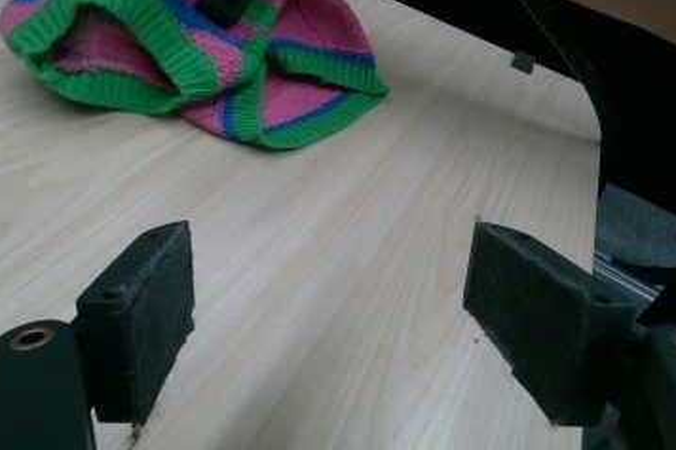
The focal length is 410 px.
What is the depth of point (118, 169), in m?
0.203
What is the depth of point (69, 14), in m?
0.201
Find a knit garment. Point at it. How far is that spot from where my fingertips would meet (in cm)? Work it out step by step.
Where the fingertips would meet: pixel (329, 249), depth ≈ 11.4 cm
Knit garment: pixel (270, 80), depth ≈ 26.9 cm
Forward = object depth − fingertip depth = 26.9 − 11.4 = 15.5 cm
Right of the fingertips ≈ -2.5 cm
Down from the fingertips ≈ -10.0 cm
Distance = √(forward² + right² + down²) = √(15.5² + (-2.5)² + (-10.0)²) = 18.6 cm
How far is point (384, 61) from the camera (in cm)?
34.6
